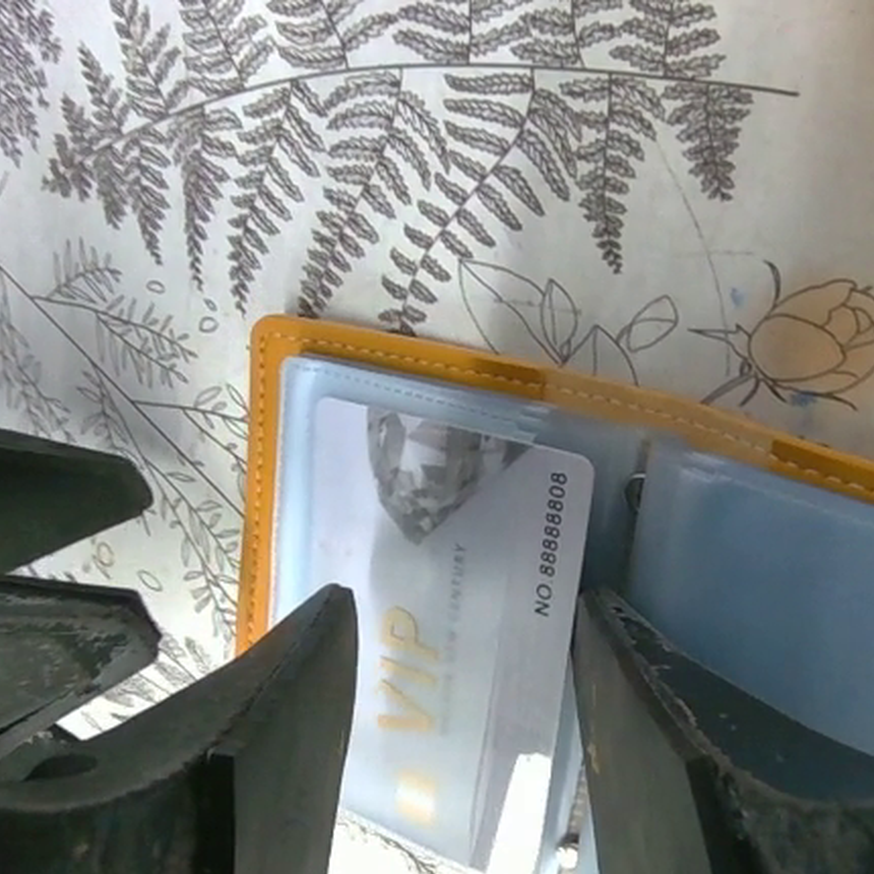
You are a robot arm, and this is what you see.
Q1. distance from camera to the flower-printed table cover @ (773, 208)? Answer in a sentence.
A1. The camera depth at the flower-printed table cover is 12.6 centimeters.

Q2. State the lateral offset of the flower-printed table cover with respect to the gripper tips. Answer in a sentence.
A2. Lining my fingers up with the flower-printed table cover takes a sideways move of 4.5 centimeters to the right.

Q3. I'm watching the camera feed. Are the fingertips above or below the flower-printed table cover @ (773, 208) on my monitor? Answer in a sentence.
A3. The fingertips appear below the flower-printed table cover @ (773, 208) in the camera image.

